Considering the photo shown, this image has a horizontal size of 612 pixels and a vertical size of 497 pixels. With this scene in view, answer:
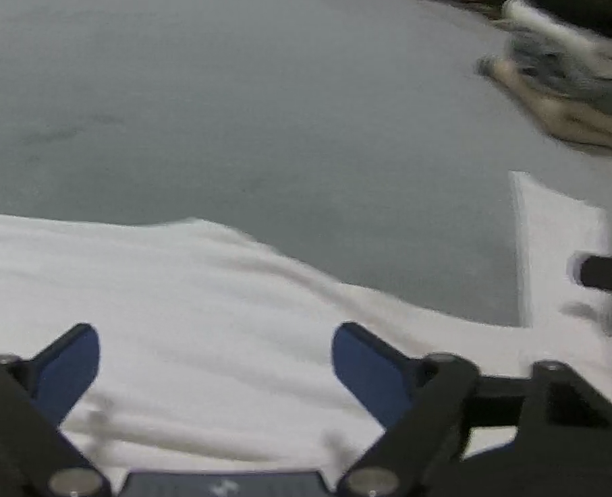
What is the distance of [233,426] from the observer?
0.182 meters

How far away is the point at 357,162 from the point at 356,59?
0.725 feet

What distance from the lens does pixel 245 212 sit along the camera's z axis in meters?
0.278

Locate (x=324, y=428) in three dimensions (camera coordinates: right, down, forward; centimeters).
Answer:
(0.9, 7.2, 19.1)

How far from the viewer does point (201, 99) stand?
1.197 feet

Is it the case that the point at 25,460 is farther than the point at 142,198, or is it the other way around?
the point at 142,198

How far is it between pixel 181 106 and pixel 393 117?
0.608 feet

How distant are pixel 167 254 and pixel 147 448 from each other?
9.9 centimetres

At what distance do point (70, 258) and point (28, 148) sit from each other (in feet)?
0.351

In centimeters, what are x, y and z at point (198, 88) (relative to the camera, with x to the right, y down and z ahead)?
(-8.4, -12.8, 37.9)

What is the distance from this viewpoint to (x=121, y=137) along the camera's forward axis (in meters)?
0.303

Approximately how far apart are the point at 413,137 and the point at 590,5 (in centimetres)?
30.0

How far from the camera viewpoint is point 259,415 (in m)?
0.188

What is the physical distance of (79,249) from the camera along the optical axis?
0.720 ft

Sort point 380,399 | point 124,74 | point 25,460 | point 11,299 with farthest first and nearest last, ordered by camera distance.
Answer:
point 124,74 → point 11,299 → point 380,399 → point 25,460

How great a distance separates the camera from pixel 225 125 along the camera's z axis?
0.343m

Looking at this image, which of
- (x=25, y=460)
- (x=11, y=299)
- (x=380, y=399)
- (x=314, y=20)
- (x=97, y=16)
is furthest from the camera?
(x=314, y=20)

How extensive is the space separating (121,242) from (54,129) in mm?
121

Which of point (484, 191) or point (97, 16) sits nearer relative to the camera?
point (484, 191)

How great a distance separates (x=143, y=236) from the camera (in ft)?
0.780

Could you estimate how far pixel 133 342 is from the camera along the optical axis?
195mm

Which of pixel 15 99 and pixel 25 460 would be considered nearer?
pixel 25 460

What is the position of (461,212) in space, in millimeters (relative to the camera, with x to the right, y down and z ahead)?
(109, -23, 337)
